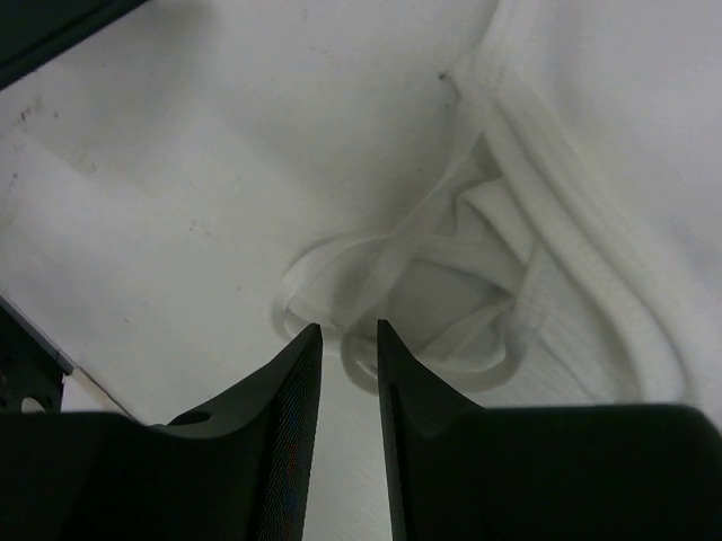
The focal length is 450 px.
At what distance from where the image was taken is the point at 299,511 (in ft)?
0.341

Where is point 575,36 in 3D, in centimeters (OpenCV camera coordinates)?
(5.1, -5.7, 10.4)

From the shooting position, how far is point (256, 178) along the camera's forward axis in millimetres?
158

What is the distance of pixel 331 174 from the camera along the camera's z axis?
0.473ft

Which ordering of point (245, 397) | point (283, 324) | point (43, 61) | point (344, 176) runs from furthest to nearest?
point (283, 324) → point (344, 176) → point (43, 61) → point (245, 397)

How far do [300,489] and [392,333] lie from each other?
5.0cm

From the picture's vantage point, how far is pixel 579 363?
124 mm

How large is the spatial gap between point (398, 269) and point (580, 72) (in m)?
0.072

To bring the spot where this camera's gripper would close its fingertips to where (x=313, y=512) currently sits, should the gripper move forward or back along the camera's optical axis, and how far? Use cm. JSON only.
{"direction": "forward", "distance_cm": 3.9}

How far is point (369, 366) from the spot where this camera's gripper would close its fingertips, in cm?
1.7

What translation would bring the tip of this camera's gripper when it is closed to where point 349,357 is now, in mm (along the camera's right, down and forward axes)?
(0, 11, 10)

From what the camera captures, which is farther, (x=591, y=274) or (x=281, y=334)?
(x=281, y=334)

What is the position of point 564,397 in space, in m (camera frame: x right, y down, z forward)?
(0.059, 0.036, 0.128)

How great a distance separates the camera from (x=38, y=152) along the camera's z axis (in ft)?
0.695

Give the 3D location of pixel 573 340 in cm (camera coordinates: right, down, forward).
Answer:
(5.9, 1.9, 12.3)

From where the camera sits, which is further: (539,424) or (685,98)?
(685,98)

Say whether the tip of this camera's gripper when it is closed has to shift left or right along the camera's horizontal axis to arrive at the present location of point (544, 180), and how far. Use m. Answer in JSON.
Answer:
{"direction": "right", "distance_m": 0.053}

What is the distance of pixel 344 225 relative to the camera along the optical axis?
147 mm

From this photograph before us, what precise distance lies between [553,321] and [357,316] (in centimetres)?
6.3

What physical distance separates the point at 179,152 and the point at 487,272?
0.409ft

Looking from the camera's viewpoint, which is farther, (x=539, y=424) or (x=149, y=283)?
(x=149, y=283)

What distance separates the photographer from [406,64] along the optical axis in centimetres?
12.5

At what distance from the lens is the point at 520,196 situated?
11.9 centimetres

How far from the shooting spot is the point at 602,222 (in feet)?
0.368

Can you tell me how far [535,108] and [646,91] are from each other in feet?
0.080

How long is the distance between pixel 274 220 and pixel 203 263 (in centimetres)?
4.2

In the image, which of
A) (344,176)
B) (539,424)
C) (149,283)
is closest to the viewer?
(539,424)
